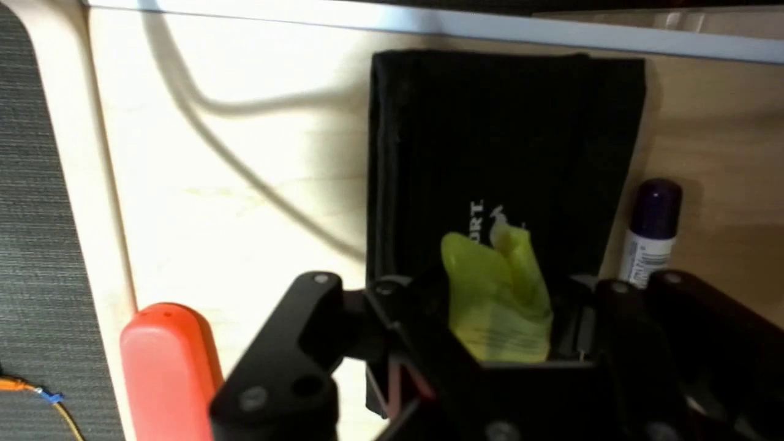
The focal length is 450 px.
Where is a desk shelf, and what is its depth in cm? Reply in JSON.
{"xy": [214, 238], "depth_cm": 20.5}
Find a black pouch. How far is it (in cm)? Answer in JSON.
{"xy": [508, 135], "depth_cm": 16.6}
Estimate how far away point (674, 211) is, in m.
0.180
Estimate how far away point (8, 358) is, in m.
1.146
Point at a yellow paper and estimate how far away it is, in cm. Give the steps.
Location: (499, 301)
Endpoints: (450, 292), (545, 282)
Size in the image = √((545 − 450)² + (292 − 282)²) = 96 px
Actual size ≈ 3.0 cm
Depth = focal length × actual size ÷ size in the image = 450 × 3.0 ÷ 96 = 14.1 cm
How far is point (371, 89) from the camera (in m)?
0.174
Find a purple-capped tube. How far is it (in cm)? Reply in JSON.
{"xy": [652, 235], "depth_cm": 18.4}
